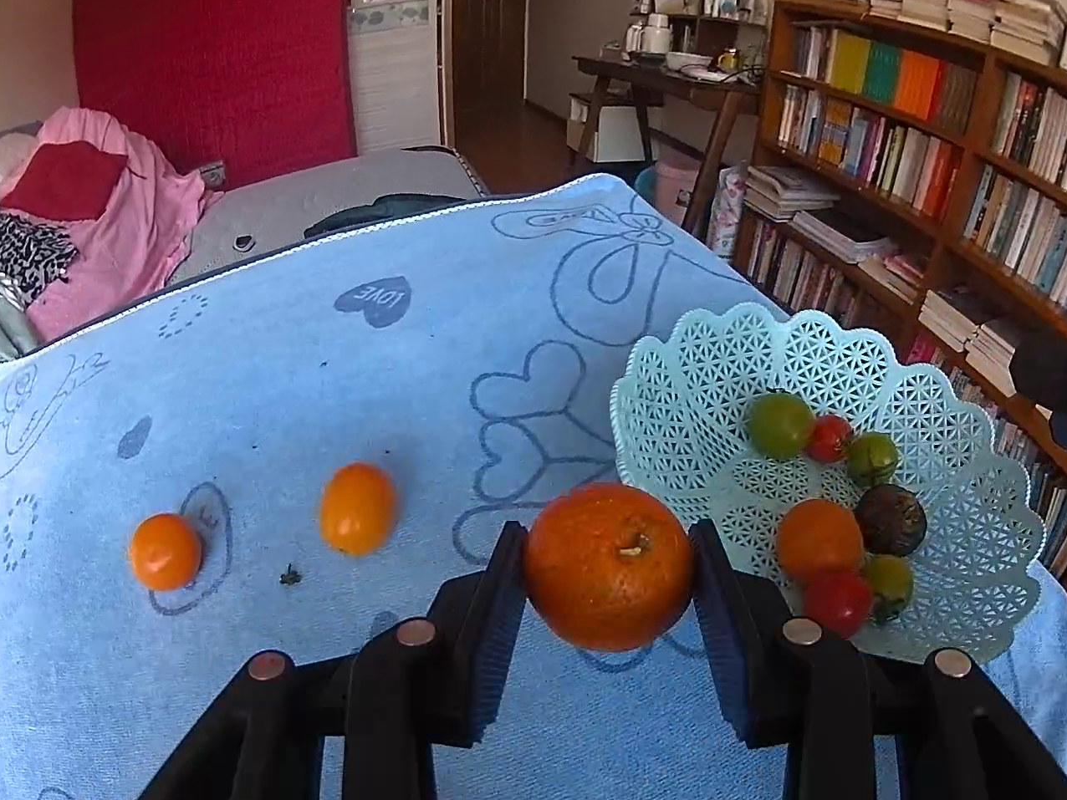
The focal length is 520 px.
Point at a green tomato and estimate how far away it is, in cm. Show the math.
Position in the image: (778, 419)
Endpoints: (769, 456), (790, 393)
Size in the image = √((790 − 769)² + (456 − 393)²) = 66 px
Actual size ≈ 3.4 cm
Distance = focal length × actual size ÷ size in the image = 520 × 3.4 ÷ 66 = 26.8 cm
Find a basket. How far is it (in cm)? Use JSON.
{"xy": [681, 400], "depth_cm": 25.4}
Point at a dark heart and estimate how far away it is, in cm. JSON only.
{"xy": [384, 302], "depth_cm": 36.0}
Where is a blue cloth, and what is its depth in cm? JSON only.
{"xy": [457, 347], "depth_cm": 32.2}
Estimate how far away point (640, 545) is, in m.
0.101
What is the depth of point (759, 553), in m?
0.216
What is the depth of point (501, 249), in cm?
42.0
